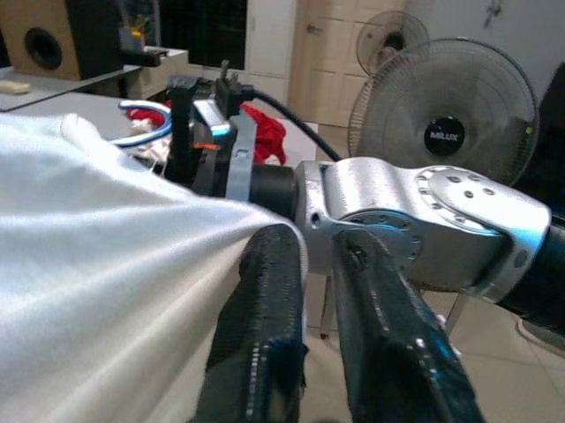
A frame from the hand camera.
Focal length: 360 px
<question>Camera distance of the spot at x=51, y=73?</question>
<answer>Approximately 97.3 centimeters.</answer>
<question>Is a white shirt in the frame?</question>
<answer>Yes.</answer>
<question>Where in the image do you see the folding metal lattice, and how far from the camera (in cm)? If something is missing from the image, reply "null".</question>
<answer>null</answer>
